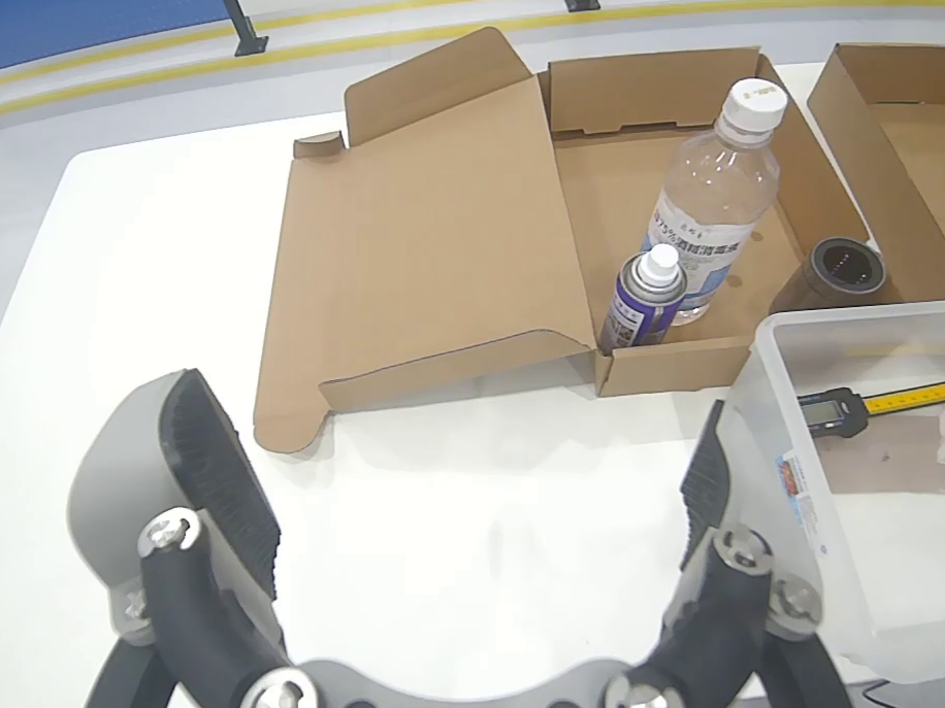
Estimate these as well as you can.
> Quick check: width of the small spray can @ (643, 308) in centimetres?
4.2
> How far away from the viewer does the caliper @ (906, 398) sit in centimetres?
35.0
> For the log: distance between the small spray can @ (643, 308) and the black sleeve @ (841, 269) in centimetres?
16.3
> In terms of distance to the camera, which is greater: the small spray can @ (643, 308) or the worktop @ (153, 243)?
worktop
